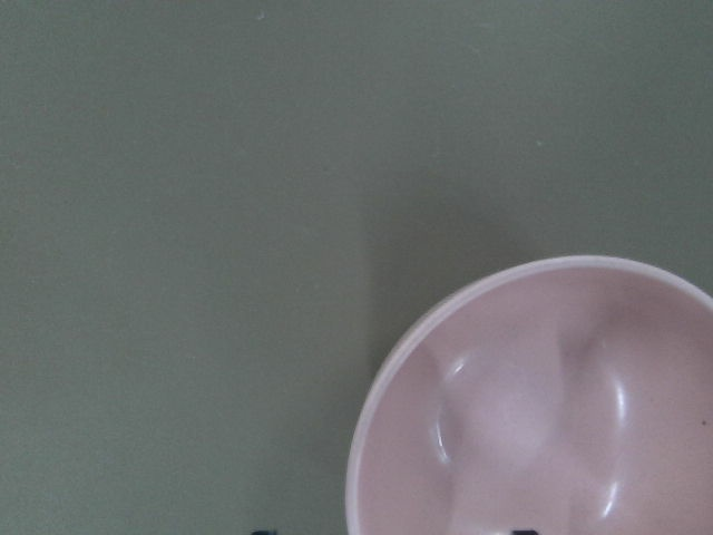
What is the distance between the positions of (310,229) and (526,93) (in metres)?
0.10

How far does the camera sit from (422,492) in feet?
0.62

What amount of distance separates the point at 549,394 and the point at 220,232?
5.44 inches

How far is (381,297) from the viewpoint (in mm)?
199

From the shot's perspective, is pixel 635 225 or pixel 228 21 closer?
pixel 228 21

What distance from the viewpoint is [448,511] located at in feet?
0.64

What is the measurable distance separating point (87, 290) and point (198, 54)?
94mm

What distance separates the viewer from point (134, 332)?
191 mm

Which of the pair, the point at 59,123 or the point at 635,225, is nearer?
the point at 59,123

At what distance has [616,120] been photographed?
20.2cm

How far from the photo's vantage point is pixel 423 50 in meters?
0.19

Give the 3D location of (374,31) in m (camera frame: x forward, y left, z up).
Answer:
(0.190, -0.007, 0.088)

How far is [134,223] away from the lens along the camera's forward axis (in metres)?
0.19

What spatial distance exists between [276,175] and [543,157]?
102 millimetres

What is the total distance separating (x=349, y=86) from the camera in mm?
191

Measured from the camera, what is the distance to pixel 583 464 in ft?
0.65

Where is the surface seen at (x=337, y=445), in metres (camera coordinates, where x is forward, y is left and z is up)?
(0.202, 0.008, -0.068)

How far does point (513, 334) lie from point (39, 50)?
0.647ft

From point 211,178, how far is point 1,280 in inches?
3.27

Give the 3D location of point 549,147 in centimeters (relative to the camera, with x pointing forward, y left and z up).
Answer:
(20.0, -7.5, 4.8)
